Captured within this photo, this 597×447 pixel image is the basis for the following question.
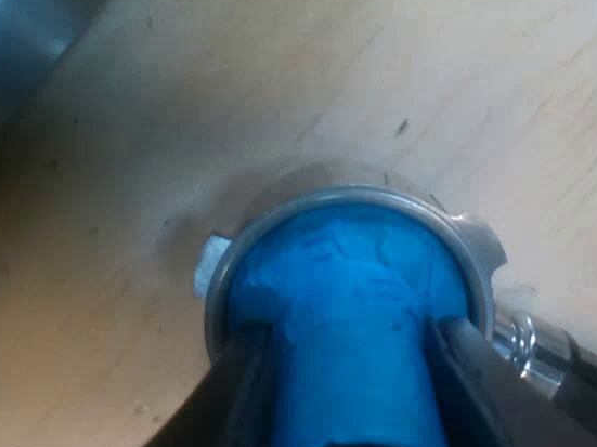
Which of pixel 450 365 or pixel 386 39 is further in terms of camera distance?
pixel 386 39

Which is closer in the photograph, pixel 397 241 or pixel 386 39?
pixel 397 241

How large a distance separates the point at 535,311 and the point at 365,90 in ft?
0.26

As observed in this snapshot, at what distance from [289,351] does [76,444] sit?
86 millimetres

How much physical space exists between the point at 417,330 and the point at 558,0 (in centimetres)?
12.2

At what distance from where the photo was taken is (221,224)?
16.5cm

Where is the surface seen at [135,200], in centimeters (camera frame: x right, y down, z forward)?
(-3.9, -0.6, 16.1)

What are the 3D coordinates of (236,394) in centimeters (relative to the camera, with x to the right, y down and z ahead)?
(-0.8, 2.3, 9.0)

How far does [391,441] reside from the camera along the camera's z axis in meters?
0.08

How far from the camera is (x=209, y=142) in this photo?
0.16 metres

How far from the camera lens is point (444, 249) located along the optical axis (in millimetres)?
127

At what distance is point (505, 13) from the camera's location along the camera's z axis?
0.18 metres

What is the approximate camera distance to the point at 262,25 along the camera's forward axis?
0.17 m

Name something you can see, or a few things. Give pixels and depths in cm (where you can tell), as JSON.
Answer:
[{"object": "blue tamper", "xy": [347, 297], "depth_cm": 10.5}, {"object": "machine", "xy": [11, 4]}, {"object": "metal holder", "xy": [479, 264], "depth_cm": 13.2}]

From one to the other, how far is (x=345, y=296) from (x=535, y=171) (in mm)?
101

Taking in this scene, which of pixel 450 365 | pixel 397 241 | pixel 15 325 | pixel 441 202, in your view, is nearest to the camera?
pixel 450 365

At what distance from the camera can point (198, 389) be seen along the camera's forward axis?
0.09m

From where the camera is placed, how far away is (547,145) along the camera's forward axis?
18.3cm
